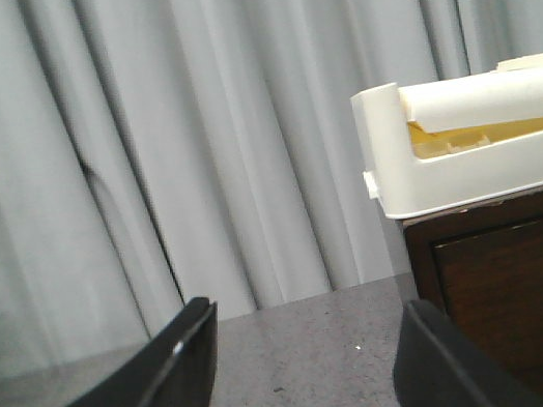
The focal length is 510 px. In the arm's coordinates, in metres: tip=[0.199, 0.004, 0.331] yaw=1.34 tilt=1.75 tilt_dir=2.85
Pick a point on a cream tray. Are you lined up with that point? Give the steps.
Cream tray: at (474, 147)
Where the gripper would land if it went straight down: below the picture
Offset right in the picture ≈ 0.096 m
Offset up in the picture ≈ 0.163 m
Picture right, in the arm's axes = (cos(yaw), sin(yaw)) = (cos(1.34), sin(1.34)) = (0.229, 0.973)
Picture up, in the arm's axes = (-sin(yaw), cos(yaw)) = (-0.973, 0.229)
Move = offset right × picture right + offset up × picture up = 0.096 × (0.229, 0.973) + 0.163 × (-0.973, 0.229) = (-0.137, 0.131) m
Goal = tip + move = (0.199, 0.004) + (-0.137, 0.131) = (0.062, 0.135) m
Distance to move = √((-0.137)² + 0.131²) = 0.190 m
Lined up (within 0.02 m)? 0.190 ≥ 0.02, so no
